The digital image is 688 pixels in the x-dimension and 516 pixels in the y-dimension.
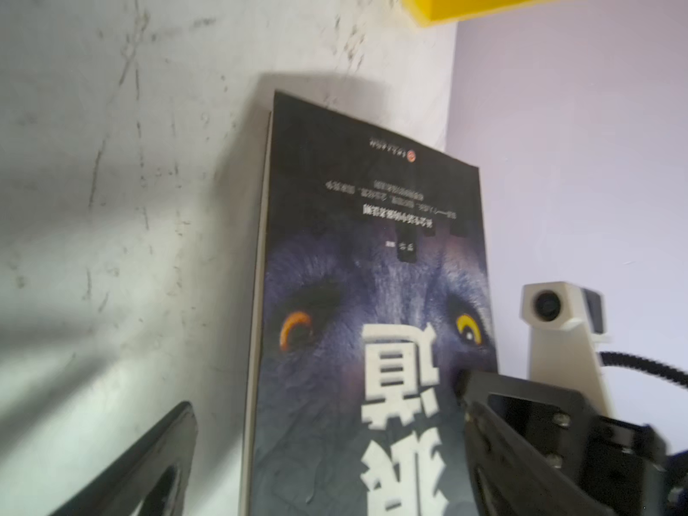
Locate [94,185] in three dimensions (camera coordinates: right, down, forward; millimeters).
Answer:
(-78, -21, 87)

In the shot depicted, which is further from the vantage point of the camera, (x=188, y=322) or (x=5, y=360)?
(x=188, y=322)

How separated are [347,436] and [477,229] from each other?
143 millimetres

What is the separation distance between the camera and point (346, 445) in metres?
0.129

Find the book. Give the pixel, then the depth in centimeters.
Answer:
(351, 268), 14.3 centimeters

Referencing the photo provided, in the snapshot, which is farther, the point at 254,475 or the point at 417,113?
the point at 417,113

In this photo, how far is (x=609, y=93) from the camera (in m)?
0.422

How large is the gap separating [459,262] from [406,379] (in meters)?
0.075

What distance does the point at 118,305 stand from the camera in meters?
0.098

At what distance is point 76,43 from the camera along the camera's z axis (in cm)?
7.8

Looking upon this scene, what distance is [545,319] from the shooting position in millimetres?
220

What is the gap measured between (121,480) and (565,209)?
60.9 centimetres

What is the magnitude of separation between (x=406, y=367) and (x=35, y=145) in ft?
0.528

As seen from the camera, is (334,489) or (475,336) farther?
(475,336)

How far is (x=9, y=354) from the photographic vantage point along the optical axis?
76 millimetres

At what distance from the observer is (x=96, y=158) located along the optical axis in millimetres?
86

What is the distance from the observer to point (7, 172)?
0.232 ft

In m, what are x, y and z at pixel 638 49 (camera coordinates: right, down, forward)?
(0.391, -0.259, 0.397)
